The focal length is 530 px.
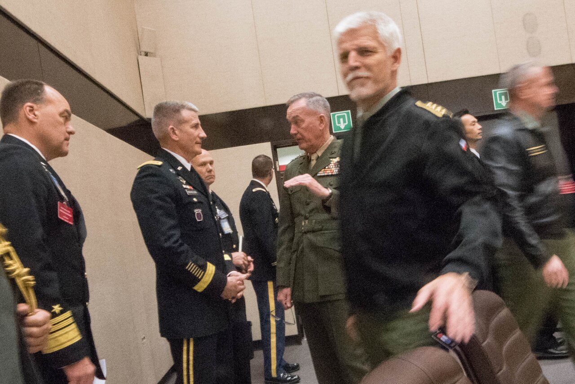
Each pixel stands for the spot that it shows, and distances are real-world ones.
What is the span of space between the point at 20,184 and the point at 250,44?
4338mm

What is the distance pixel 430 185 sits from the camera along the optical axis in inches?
46.9

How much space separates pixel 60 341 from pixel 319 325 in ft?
3.87

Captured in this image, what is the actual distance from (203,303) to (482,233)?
53.8 inches

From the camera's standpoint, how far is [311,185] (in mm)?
2221

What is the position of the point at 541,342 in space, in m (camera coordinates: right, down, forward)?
(1.68, 0.99, 3.46)

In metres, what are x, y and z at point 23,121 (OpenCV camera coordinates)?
(-0.85, -0.23, 1.68)

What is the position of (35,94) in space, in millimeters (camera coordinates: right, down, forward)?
(-823, -319, 1719)

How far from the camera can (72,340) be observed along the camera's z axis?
1.48 m

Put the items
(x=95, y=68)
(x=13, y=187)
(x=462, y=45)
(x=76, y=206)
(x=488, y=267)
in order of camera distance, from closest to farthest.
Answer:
(x=488, y=267) < (x=13, y=187) < (x=76, y=206) < (x=95, y=68) < (x=462, y=45)

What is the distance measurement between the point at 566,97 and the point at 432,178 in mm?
5142

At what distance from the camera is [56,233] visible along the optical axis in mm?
1615

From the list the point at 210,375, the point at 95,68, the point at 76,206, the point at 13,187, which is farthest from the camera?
the point at 95,68

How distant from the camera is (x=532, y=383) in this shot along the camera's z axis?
1158 millimetres

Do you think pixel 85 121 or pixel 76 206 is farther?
pixel 85 121

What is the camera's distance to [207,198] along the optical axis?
234cm

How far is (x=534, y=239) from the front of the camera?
211cm

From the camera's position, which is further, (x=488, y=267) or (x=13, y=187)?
(x=13, y=187)

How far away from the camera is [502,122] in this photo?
2316 millimetres

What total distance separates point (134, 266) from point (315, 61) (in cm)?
292

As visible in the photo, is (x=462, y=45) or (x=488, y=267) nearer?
(x=488, y=267)

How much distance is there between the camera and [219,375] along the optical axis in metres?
2.24

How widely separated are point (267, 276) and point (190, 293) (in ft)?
6.08
